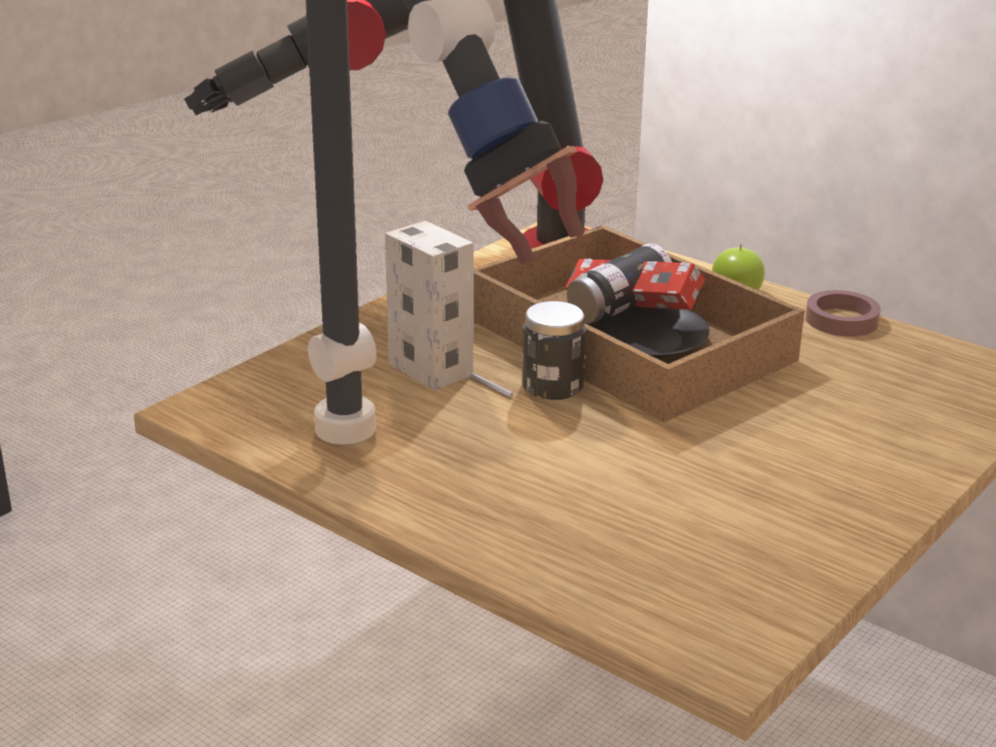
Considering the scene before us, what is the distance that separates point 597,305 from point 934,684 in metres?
1.029

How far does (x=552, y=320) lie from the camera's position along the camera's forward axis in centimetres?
179.8

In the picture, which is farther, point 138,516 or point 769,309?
point 138,516

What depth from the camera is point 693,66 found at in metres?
2.434

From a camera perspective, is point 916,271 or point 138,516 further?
point 138,516

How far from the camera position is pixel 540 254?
2077 millimetres

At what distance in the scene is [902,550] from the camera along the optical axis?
1.552 meters

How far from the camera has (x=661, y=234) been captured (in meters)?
2.605

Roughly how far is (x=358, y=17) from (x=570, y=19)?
4.624 meters

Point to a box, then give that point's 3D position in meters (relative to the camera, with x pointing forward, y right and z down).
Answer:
[430,303], at (1.801, -0.084, -0.087)

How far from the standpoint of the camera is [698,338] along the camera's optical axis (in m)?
1.950

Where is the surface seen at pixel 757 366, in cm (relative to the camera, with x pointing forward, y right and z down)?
(187.7, 33.6, -0.9)

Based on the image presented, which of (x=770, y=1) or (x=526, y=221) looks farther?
(x=526, y=221)

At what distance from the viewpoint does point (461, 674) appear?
8.170 feet

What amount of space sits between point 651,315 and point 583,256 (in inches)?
6.72

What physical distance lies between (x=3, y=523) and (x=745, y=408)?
66.68 inches

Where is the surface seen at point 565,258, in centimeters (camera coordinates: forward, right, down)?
(211.5, 9.9, -16.8)

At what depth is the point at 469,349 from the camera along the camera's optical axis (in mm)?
1869
